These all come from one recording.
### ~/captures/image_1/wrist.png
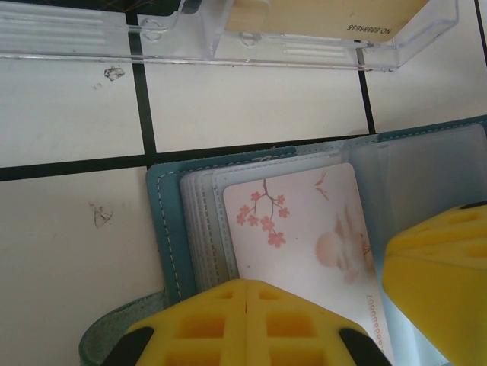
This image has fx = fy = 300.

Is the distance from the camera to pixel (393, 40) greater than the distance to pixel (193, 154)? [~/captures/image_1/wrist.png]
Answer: yes
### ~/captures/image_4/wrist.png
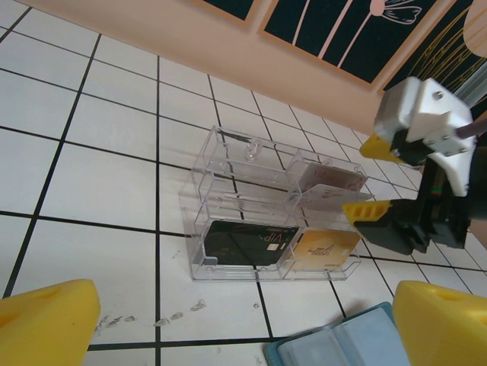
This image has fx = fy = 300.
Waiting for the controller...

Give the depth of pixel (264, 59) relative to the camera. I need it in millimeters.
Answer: 626 millimeters
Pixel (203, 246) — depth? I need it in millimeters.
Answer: 266 millimeters
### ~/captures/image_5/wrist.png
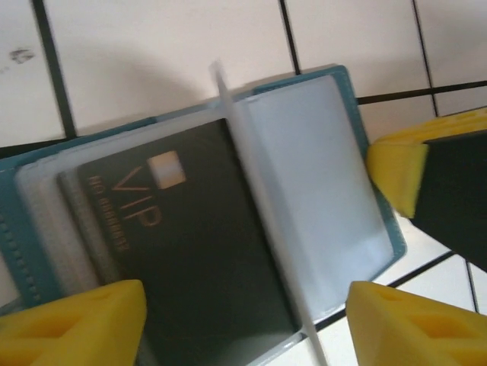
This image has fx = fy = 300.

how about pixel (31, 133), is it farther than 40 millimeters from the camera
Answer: yes
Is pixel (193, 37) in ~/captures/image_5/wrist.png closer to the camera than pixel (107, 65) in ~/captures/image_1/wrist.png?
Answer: no
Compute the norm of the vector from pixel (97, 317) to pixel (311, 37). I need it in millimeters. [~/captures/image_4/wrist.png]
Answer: 650 millimeters
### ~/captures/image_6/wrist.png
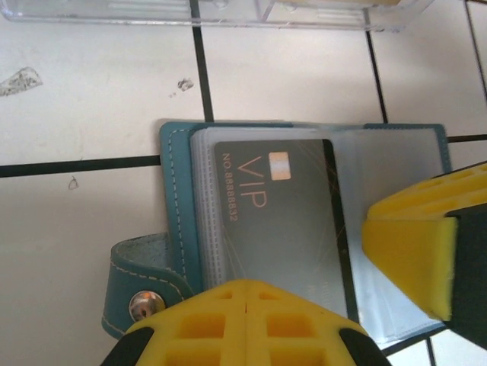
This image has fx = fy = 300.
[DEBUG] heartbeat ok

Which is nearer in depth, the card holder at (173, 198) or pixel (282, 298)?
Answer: pixel (282, 298)
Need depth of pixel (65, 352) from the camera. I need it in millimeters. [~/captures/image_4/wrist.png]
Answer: 79 millimeters
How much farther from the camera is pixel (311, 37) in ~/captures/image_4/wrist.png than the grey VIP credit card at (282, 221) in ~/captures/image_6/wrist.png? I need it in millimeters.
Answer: 497 millimeters
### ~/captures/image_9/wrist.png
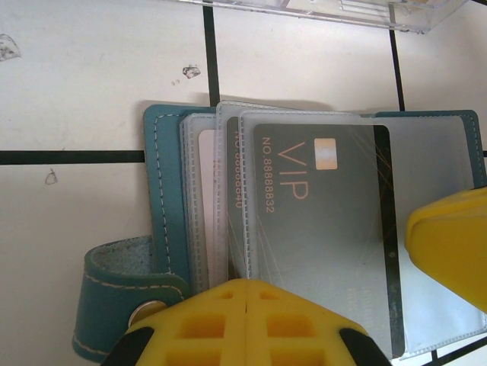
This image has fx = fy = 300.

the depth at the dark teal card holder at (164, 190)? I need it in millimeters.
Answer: 92 millimeters
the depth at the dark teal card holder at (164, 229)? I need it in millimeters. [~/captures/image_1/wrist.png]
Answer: 96 millimeters
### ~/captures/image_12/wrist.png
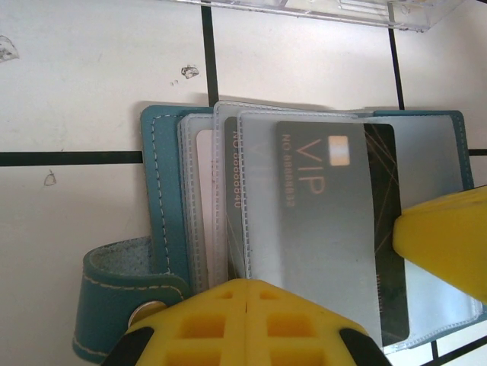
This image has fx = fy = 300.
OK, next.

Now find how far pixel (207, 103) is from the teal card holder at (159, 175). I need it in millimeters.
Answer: 33 millimeters
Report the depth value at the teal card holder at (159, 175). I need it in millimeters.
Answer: 93 millimeters
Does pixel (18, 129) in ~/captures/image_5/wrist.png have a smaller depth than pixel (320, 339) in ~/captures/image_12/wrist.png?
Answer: no
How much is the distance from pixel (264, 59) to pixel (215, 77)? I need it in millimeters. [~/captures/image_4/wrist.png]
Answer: 113 millimeters
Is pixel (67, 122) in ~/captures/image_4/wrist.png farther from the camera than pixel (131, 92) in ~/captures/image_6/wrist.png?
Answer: yes
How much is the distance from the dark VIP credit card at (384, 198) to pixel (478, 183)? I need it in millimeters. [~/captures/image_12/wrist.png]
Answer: 93 millimeters
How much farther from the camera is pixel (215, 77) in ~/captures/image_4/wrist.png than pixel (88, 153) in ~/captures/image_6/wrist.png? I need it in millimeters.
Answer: 498 millimeters
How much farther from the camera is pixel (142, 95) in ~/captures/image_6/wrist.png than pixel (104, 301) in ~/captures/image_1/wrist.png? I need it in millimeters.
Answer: 22 millimeters
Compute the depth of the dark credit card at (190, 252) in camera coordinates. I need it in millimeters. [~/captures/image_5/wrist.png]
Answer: 103 millimeters
